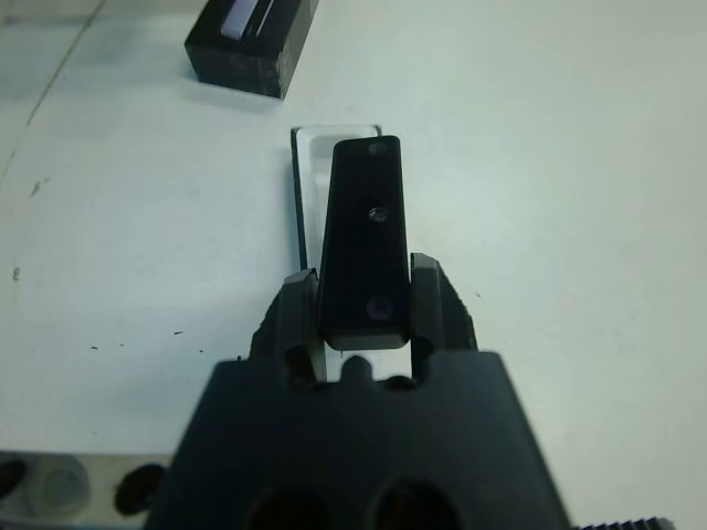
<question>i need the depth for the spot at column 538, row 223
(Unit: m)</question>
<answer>0.197m</answer>
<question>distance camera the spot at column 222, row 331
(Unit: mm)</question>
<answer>158mm</answer>
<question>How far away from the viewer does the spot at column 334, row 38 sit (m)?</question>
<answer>0.222m</answer>
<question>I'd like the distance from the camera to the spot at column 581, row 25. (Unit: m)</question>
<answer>0.266m</answer>
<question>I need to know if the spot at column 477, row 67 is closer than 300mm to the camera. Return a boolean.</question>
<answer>true</answer>
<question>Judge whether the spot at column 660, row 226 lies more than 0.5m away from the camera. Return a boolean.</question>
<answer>false</answer>
